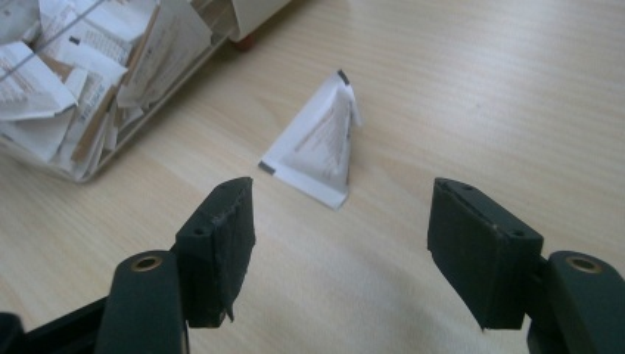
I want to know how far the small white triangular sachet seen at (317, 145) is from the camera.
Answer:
Seen from the camera, the small white triangular sachet seen at (317, 145) lies at a depth of 0.161 m.
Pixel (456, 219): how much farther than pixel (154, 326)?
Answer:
The distance from the camera to pixel (456, 219) exceeds that to pixel (154, 326) by 0.035 m.
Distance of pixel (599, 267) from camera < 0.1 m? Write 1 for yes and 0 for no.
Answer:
1
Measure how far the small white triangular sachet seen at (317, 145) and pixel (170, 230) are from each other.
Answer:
The distance separating the small white triangular sachet seen at (317, 145) and pixel (170, 230) is roughly 0.081 m.
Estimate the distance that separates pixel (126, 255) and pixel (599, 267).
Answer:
Measured point to point, pixel (126, 255) and pixel (599, 267) are 0.161 m apart.
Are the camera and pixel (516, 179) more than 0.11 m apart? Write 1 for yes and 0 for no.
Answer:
1
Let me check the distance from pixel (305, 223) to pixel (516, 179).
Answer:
Pixel (516, 179) lies at a distance from pixel (305, 223) of about 0.103 m.
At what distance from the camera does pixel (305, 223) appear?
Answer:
The camera is separated from pixel (305, 223) by 0.146 m.
